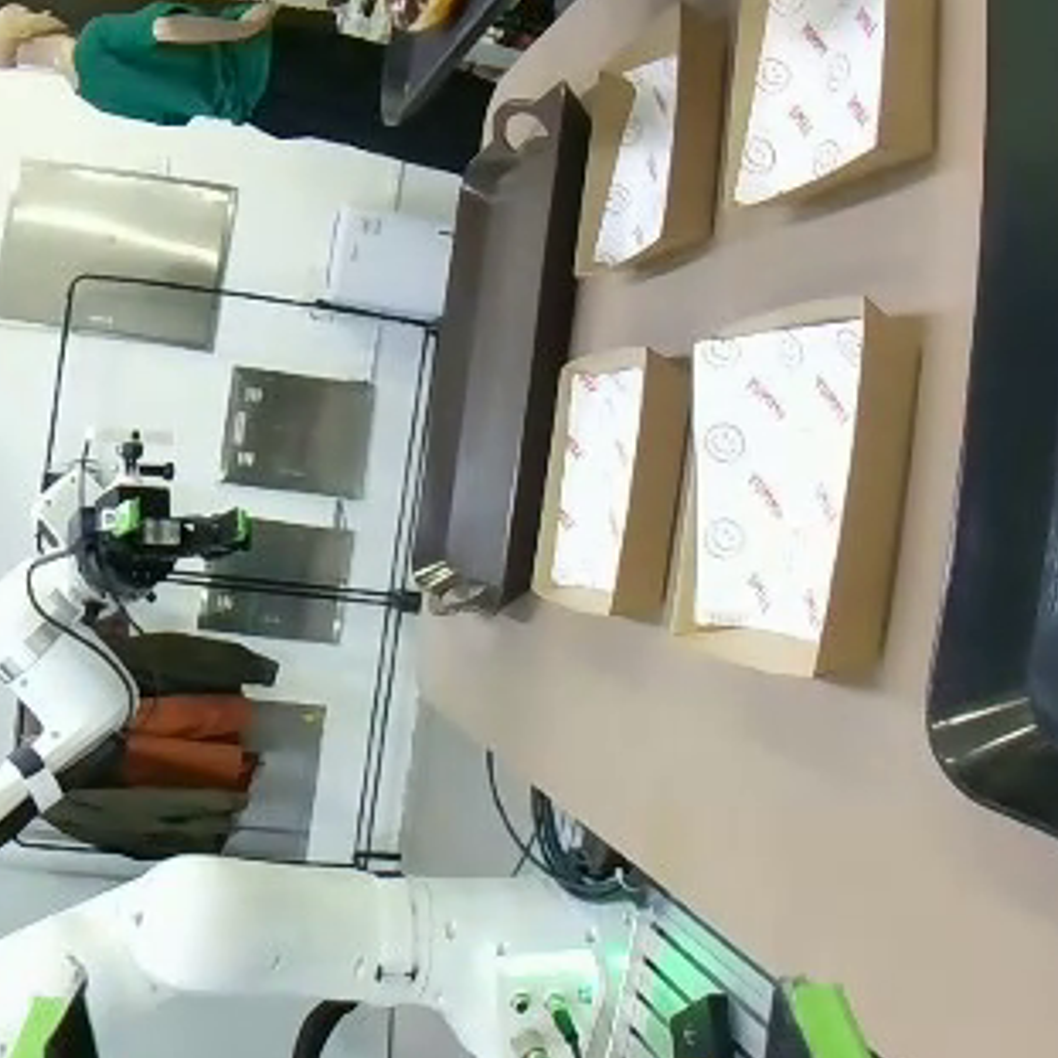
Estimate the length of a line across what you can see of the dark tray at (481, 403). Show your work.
Actual size ~ 40.7 cm
Opposite edges: (461, 607), (541, 96)
Size in the image = sqrt((541 - 461)**2 + (607 - 96)**2) = 517 px
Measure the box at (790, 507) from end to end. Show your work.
Actual size ~ 15.3 cm
Opposite edges: (774, 673), (811, 304)
Size in the image = sqrt((811 - 774)**2 + (673 - 304)**2) = 371 px
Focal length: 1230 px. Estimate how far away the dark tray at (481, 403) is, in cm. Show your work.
Depth = focal length * actual size / size in the image = 1230 * 40.7 / 517 = 96.8 cm
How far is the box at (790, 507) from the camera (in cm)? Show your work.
Depth = focal length * actual size / size in the image = 1230 * 15.3 / 371 = 50.7 cm
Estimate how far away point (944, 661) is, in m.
0.36
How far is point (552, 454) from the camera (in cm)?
75.1
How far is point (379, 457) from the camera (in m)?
4.45
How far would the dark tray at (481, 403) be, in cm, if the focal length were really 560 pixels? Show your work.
Depth = focal length * actual size / size in the image = 560 * 40.7 / 517 = 44.1 cm
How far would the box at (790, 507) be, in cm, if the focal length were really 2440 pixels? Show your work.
Depth = focal length * actual size / size in the image = 2440 * 15.3 / 371 = 100.6 cm
